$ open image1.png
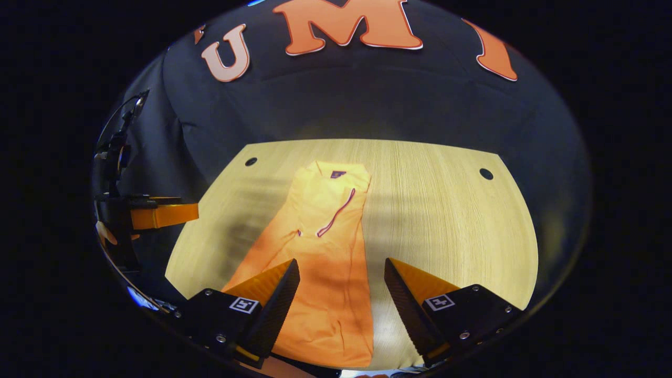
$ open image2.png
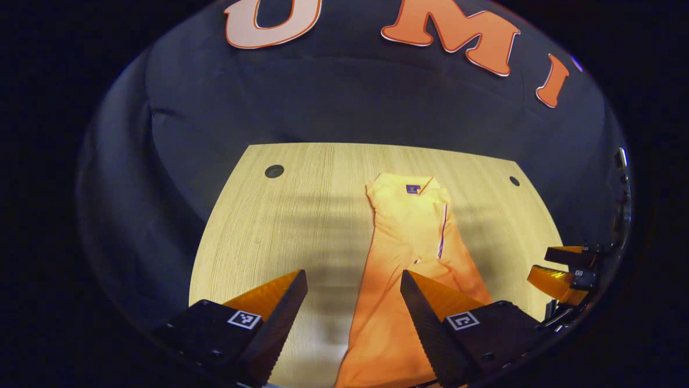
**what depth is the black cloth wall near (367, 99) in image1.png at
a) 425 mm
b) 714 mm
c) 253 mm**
a

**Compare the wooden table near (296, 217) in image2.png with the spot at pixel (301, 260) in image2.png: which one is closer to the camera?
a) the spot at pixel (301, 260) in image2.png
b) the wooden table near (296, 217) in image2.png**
a

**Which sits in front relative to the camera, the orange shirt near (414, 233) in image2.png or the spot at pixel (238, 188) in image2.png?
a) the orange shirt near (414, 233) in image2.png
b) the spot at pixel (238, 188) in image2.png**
a

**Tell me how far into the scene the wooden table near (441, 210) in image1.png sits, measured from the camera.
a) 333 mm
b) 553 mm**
a

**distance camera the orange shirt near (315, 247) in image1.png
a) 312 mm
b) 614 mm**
a

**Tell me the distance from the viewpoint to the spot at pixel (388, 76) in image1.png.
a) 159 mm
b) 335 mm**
b

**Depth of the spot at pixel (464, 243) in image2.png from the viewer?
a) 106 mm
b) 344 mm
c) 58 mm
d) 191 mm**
b

